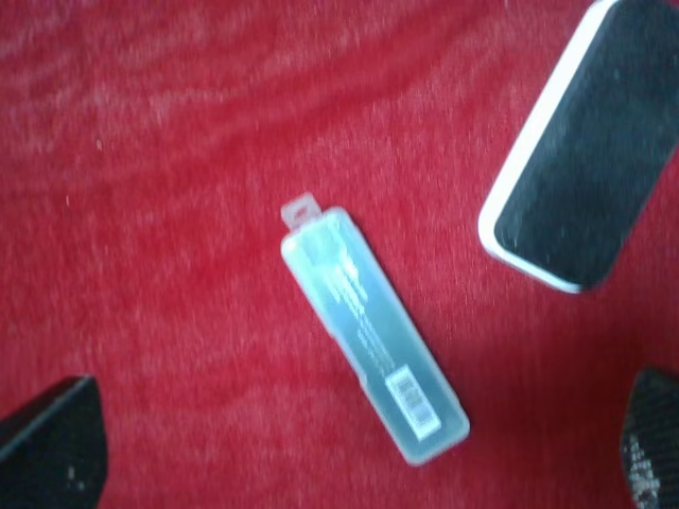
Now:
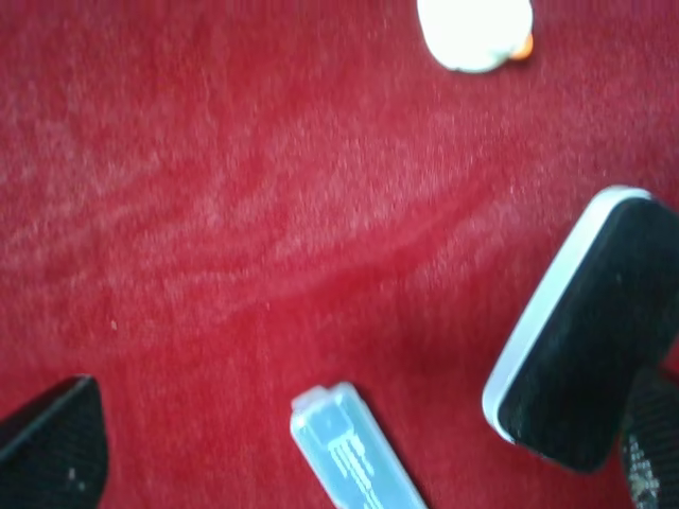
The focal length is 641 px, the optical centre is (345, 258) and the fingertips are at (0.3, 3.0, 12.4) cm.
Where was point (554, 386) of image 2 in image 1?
[551, 192]
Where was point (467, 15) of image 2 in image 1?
out of view
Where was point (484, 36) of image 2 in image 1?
out of view
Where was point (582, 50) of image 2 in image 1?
out of view
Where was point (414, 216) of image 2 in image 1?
[406, 32]
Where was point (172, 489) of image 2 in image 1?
[161, 322]
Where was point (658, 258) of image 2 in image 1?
[655, 53]
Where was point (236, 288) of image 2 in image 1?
[223, 108]
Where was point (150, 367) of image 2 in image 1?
[137, 191]
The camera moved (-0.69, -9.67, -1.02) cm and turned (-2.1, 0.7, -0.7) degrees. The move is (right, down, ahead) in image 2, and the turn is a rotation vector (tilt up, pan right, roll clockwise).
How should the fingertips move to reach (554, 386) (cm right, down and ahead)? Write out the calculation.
Match in image 1: (551, 192)
Lens distortion: small
Without the rotation = (551, 192) rotated by (2.1, -0.7, 0.7) degrees = (544, 171)
Shift in y = 171 - 386 = -215 px
Pixels from centre = 171 - 258 = -87 px
Depth = (focal length * move down - pixels from centre * move ahead) / shift = (641 * (-9.67) - (-87) * (-1.02)) / (-215) = (-6198.47 - 88.74) / (-215) = -6287.21 / (-215) = 29.2 cm
Right of the camera ~ 9.4 cm
Down from the camera ~ 5.8 cm
Offset = (right, down, depth) - fingertips = (9.4, 5.8, 29.2) - (0.3, 3.0, 12.4) = (9.1, 2.8, 16.8) cm
Between the fingers? no
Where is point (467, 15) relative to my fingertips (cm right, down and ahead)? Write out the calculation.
Match in image 1: out of view, so can't triangulate
Depth by eye ~ 26.9 cm
Right of the camera = (x - centre x) * depth / focal length = (467 - 345) * 26.9 / 641 = 5.1 cm
Down from the camera = (y - centre y) * depth / focal length = (15 - 258) * 26.9 / 641 = -10.2 cm
Offset = (right, down, depth) - fingertips = (5.1, -10.2, 26.9) - (0.3, 3.0, 12.4) = (4.8, -13.2, 14.5) cm
Between the fingers? no
